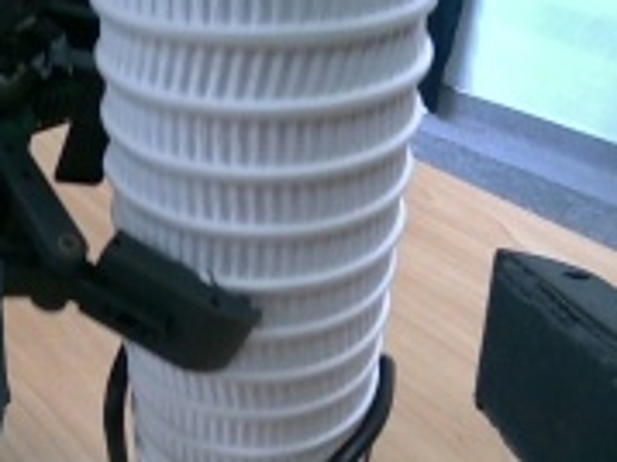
Given the surface at (143, 143) and the surface at (163, 384), the farther one from the lens is the surface at (163, 384).
Between the surface at (401, 325) and the surface at (56, 18), the one that lies farther from the camera is the surface at (401, 325).
The surface at (546, 349) sits 3.6 inches from the camera.
The estimated depth of the surface at (146, 432) from the camera is 8.7 inches.
The range from the camera to the surface at (470, 46) is 78.2 inches.
